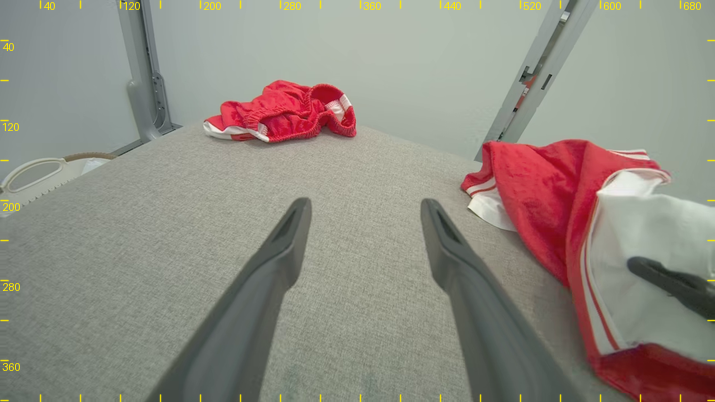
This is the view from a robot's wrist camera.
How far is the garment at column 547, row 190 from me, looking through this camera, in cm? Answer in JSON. {"value_cm": 26.3}
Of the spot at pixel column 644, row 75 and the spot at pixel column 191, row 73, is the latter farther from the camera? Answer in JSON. {"value": true}
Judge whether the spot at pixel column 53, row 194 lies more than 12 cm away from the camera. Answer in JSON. {"value": true}
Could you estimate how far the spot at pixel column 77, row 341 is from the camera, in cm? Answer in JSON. {"value_cm": 14.9}
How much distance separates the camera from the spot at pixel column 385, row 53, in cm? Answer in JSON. {"value_cm": 64.8}
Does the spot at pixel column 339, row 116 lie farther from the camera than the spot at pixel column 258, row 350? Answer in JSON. {"value": true}
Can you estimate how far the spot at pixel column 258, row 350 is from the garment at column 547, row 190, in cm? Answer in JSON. {"value_cm": 29.3}
